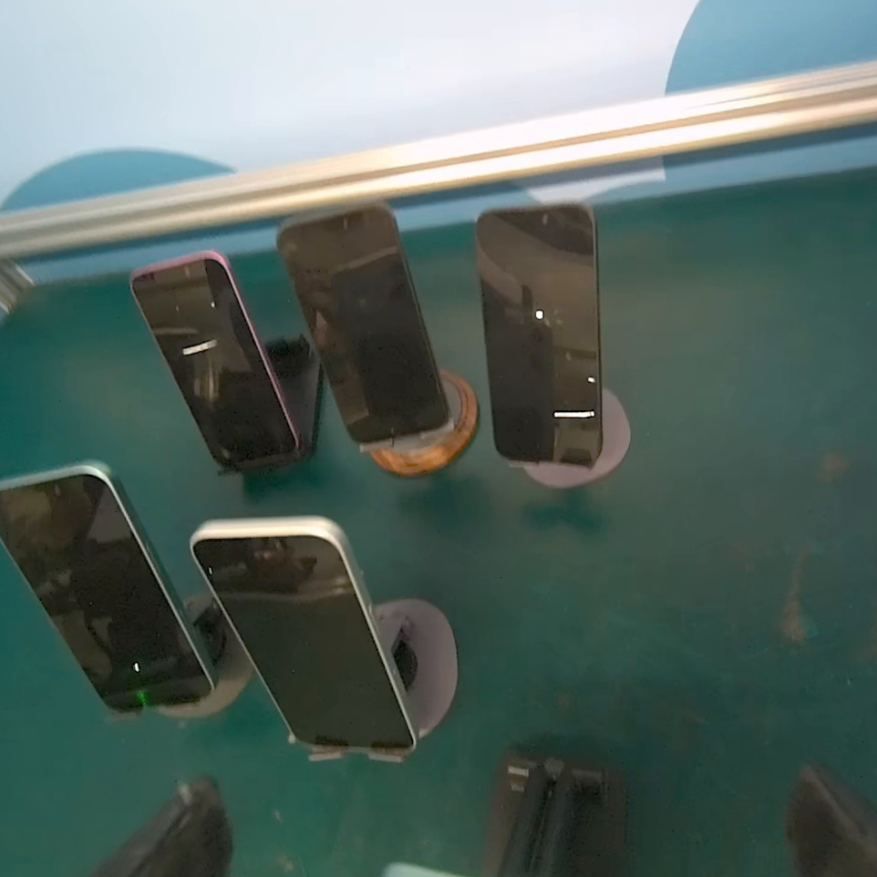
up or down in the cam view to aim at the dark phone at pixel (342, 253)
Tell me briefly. Looks like up.
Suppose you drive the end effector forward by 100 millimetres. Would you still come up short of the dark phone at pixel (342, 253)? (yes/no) yes
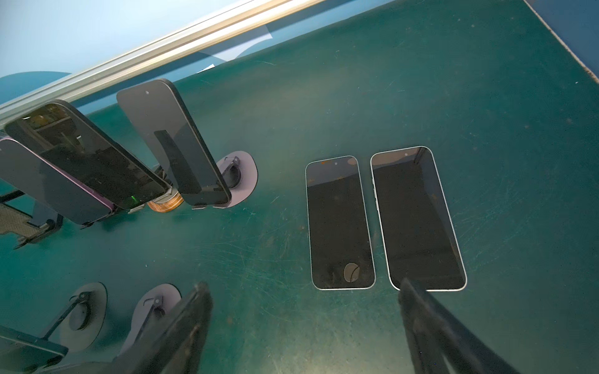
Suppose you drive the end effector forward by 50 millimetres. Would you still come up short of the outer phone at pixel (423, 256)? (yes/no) yes
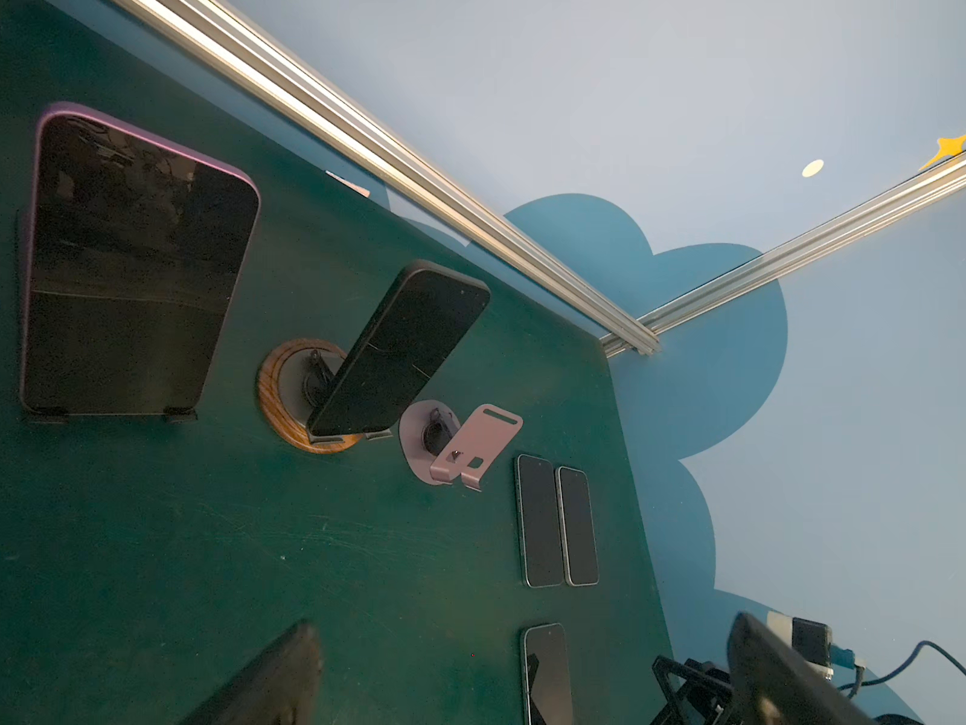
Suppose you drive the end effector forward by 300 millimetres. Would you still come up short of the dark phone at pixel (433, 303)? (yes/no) no
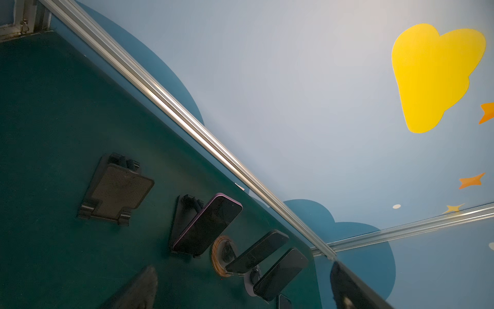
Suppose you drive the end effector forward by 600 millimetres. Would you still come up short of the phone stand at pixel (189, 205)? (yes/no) no
